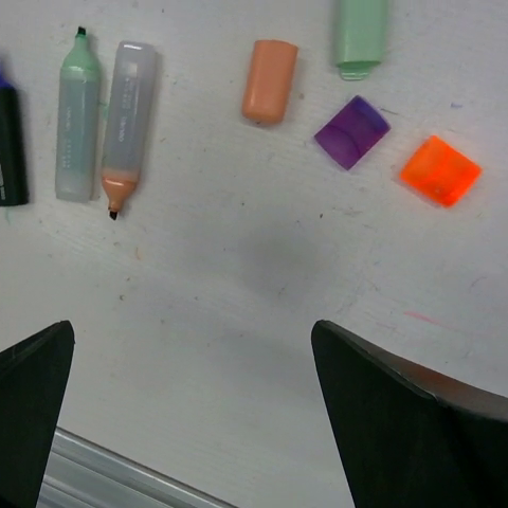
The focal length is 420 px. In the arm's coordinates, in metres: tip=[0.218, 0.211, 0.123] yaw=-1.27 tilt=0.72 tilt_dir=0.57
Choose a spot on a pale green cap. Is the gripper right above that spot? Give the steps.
Pale green cap: at (362, 18)
Going straight down, the gripper lands at: (235, 257)
Gap right in the image ~ 0.063 m
Gap up in the image ~ 0.126 m
Image right, in the arm's axes = (cos(yaw), sin(yaw)) = (cos(-1.27), sin(-1.27)) = (0.296, -0.955)
Image up, in the arm's axes = (-sin(yaw), cos(yaw)) = (0.955, 0.296)
Move = gap right * image right + gap up * image up = 0.063 * (0.296, -0.955) + 0.126 * (0.955, 0.296) = (0.139, -0.023) m
Target = tip + move = (0.218, 0.211) + (0.139, -0.023) = (0.357, 0.188) m
Distance to move = sqrt(0.139**2 + (-0.023)**2) = 0.141 m
Lined up (within 0.02 m)? 0.141 >= 0.02, so no
